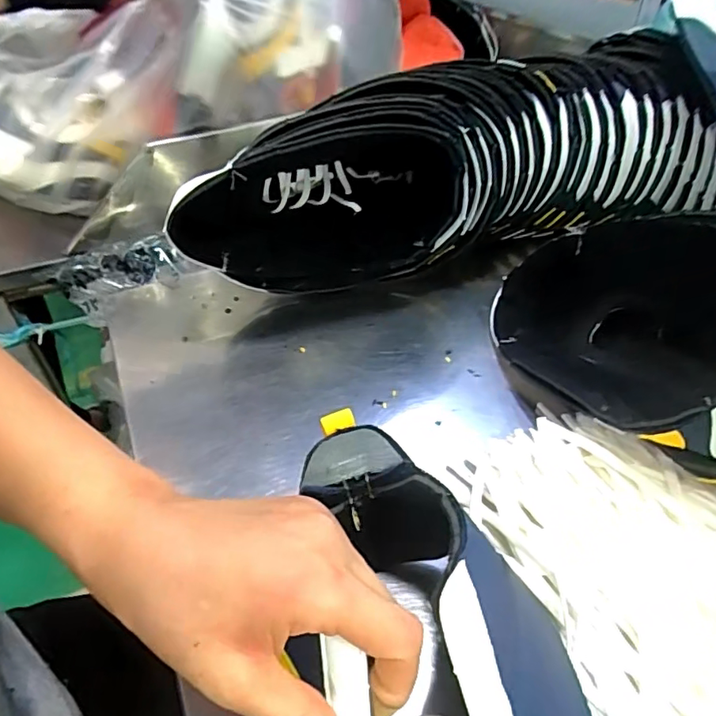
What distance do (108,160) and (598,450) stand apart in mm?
513

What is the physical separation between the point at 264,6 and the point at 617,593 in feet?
1.861

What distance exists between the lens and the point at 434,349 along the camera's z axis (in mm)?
467

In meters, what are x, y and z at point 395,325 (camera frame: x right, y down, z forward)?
(0.033, -0.028, 0.491)

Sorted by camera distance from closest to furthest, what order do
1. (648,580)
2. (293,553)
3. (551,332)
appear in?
(293,553)
(648,580)
(551,332)

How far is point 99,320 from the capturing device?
590mm

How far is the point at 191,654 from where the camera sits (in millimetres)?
192

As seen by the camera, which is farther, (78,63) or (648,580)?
(78,63)

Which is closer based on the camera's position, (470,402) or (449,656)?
(449,656)

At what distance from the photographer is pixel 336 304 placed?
1.739 feet

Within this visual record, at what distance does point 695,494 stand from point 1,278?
626mm

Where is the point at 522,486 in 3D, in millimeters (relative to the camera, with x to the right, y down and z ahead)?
(104, 83, 351)

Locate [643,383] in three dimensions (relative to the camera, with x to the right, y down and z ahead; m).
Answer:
(0.201, 0.018, 0.393)

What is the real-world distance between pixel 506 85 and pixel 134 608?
1.605 feet

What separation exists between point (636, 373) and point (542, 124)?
247 mm

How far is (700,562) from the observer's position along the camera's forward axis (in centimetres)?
29.7

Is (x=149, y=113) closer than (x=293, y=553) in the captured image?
No

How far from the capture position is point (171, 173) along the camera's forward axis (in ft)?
1.853

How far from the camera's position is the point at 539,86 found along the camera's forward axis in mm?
507

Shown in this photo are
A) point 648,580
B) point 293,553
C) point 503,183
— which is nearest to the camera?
point 293,553

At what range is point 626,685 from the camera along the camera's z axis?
0.871 ft

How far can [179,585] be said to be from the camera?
195 millimetres

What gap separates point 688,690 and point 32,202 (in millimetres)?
672
